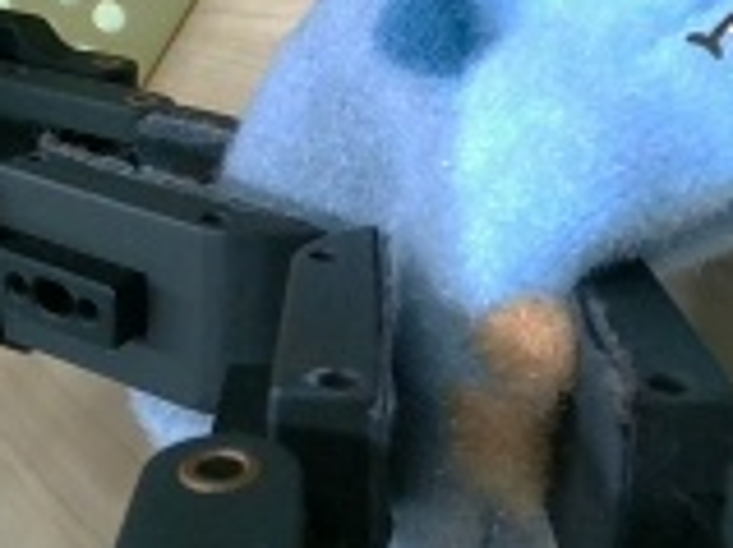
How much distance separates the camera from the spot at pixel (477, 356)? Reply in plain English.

The distance from the camera to the spot at pixel (477, 356) comes out to 89 millimeters.

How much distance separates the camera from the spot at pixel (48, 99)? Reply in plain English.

The distance from the camera to the spot at pixel (48, 99) comes out to 158 millimeters.

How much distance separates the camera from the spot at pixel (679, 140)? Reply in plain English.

The distance from the camera to the spot at pixel (679, 140) comes out to 88 millimeters.

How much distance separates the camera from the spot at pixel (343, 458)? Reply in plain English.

The distance from the camera to the spot at pixel (343, 458) comes out to 71 millimeters.

